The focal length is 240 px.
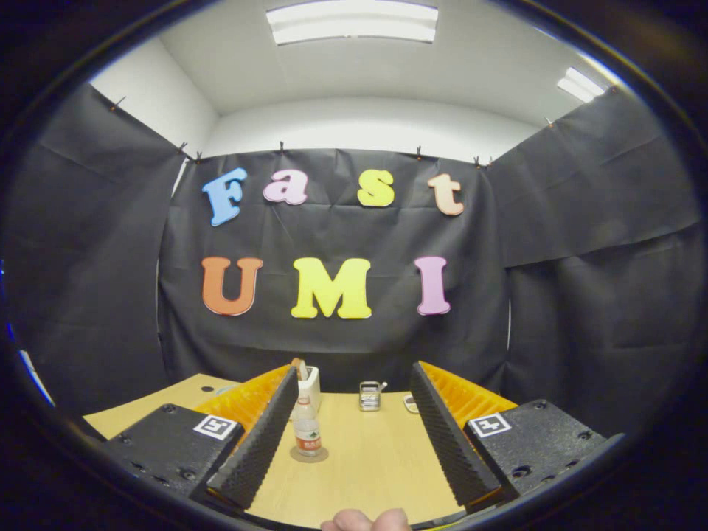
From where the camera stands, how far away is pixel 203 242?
1105mm

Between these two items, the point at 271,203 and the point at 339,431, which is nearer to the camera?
the point at 339,431

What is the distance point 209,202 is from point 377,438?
1484 millimetres

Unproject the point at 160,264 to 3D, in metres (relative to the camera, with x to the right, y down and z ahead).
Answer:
(-1.058, -0.021, 1.014)

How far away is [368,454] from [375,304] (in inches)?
26.88

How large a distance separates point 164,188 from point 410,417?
1.77 m

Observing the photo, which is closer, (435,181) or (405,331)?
(405,331)

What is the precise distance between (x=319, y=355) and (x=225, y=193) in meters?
1.11

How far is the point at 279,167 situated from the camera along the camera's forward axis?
1.24 metres

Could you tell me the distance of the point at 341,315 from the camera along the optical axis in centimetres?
98.7

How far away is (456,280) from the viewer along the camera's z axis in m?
1.03

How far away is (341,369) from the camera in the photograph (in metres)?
0.91

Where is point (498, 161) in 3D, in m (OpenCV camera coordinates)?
(0.839, -0.707, 1.099)

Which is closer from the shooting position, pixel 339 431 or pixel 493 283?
pixel 339 431

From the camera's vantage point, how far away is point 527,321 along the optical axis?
853mm

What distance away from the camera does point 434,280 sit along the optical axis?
1.02m

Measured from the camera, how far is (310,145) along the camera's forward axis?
137.0 cm

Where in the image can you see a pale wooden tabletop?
[368,464]
